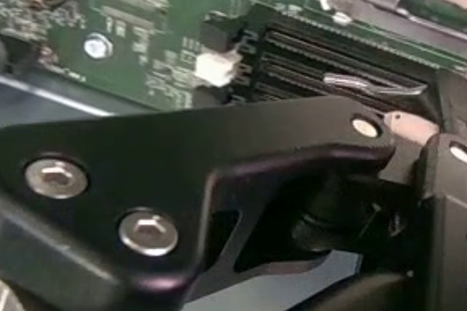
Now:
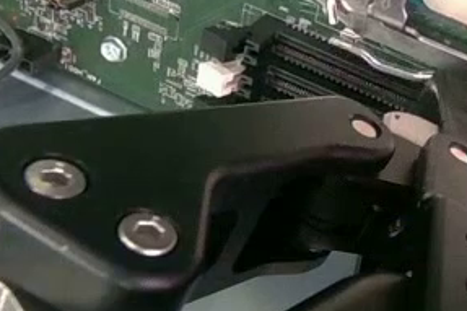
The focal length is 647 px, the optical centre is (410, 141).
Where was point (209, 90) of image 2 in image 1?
[208, 80]
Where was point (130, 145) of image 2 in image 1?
on the gripper
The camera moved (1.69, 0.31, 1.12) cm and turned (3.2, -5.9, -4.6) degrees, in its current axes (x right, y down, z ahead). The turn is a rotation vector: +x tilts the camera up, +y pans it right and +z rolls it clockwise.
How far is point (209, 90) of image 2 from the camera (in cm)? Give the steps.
Match in image 1: (208, 80)
Lens distortion: small
With the camera's turn undone = (208, 80) rotated by (-3.2, 5.9, 4.6) degrees = (284, 105)
Parallax in x = 284 - 209 = 75 px
Pixels from centre = 284 - 410 = -126 px
Depth = (focal length · move right - pixels from centre · move ahead) / parallax = (647 · 1.69 - (-126) · 1.12) / 75 = (1093.43 - (-141.12)) / 75 = 1234.55 / 75 = 16.5 cm
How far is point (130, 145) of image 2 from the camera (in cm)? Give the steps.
Match in image 1: it moves with the camera, so can't triangulate
Depth by eye ≈ 8.3 cm
